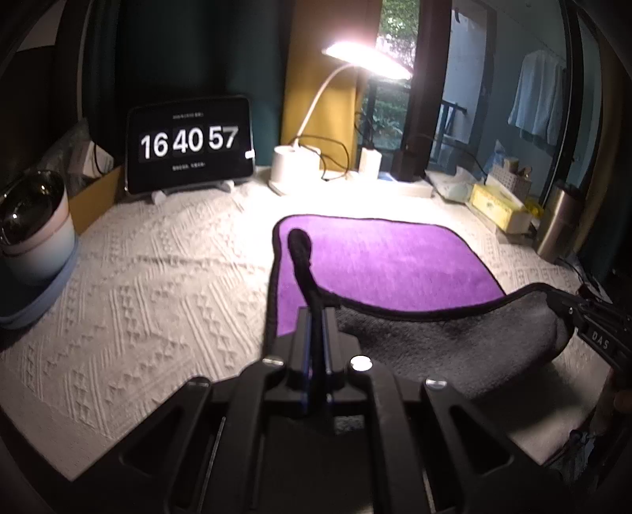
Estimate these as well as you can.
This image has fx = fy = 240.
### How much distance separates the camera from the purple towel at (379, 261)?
Around 28.4 centimetres.

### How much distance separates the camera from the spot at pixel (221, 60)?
Around 33.7 centimetres.

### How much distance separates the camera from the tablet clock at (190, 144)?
Around 37.0 centimetres.

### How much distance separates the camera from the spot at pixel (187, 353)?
Around 16.3 centimetres.

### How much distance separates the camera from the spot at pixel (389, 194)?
Around 47.7 centimetres.

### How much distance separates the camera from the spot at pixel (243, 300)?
Around 21.9 centimetres.

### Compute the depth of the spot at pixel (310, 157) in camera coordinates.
Around 42.0 centimetres.

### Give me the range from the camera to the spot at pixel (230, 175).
Around 41.4 centimetres.

